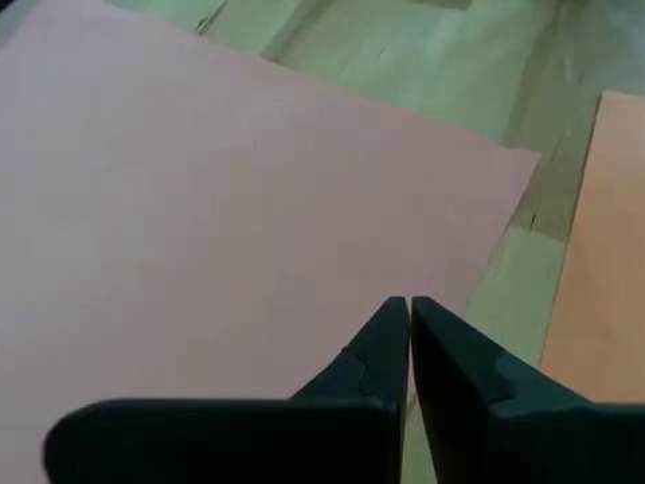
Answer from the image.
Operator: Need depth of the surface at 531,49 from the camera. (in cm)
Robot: 19 cm.
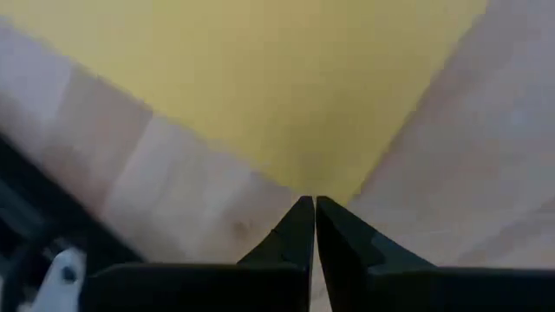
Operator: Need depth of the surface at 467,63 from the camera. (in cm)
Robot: 9 cm.
